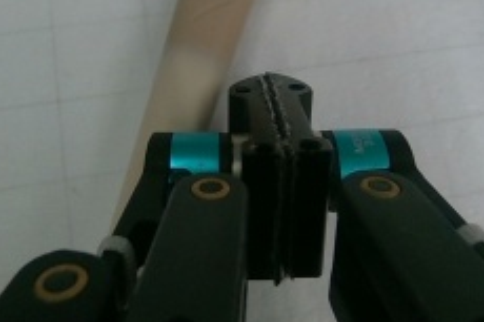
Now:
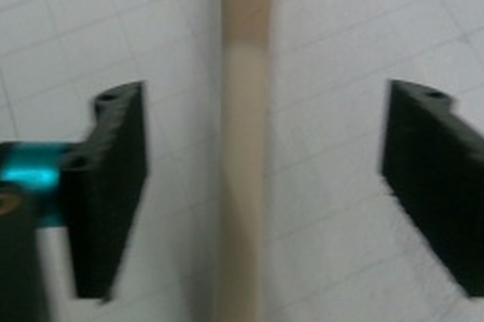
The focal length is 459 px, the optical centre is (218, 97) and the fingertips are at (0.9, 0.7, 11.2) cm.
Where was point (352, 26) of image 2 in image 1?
[366, 58]
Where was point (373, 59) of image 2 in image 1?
[383, 113]
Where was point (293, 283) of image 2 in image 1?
out of view
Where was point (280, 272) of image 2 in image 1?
out of view
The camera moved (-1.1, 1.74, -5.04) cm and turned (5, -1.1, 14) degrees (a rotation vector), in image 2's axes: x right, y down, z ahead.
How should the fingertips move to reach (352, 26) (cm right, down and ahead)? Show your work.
Match in image 1: (366, 58)
Lens distortion: small
With the camera's turn undone = (366, 58) rotated by (-5, 1.1, -14) degrees = (366, 62)
Parallax in y = 62 - 26 = 36 px
Pixels from centre = 62 - 97 = -35 px
Depth = (focal length * move down - pixels from centre * move ahead) / parallax = (459 * 1.74 - (-35) * (-5.04)) / 36 = (798.66 - 176.4) / 36 = 622.26 / 36 = 17.3 cm
Right of the camera = (x - centre x) * depth / focal length = (352 - 218) * 17.3 / 459 = 5.1 cm
Down from the camera = (y - centre y) * depth / focal length = (26 - 97) * 17.3 / 459 = -2.7 cm
Offset = (right, down, depth) - fingertips = (5.1, -2.7, 17.3) - (0.9, 0.7, 11.2) = (4.2, -3.4, 6.1) cm
Between the fingers? no
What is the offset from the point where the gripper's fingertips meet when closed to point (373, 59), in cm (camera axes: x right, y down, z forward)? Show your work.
Match in image 1: (383, 113)
Lens distortion: small
With the camera's turn undone = (383, 113) rotated by (-5, 1.1, -14) degrees = (397, 111)
Parallax in y = 111 - 59 = 52 px
Pixels from centre = 111 - 97 = 14 px
Depth = (focal length * move down - pixels from centre * move ahead) / parallax = (459 * 1.74 - 14 * (-5.04)) / 52 = (798.66 - (-70.56)) / 52 = 869.22 / 52 = 16.7 cm
Right of the camera = (x - centre x) * depth / focal length = (373 - 218) * 16.7 / 459 = 5.6 cm
Down from the camera = (y - centre y) * depth / focal length = (59 - 97) * 16.7 / 459 = -1.4 cm
Offset = (right, down, depth) - fingertips = (5.6, -1.4, 16.7) - (0.9, 0.7, 11.2) = (4.7, -2.1, 5.5) cm
Between the fingers? no
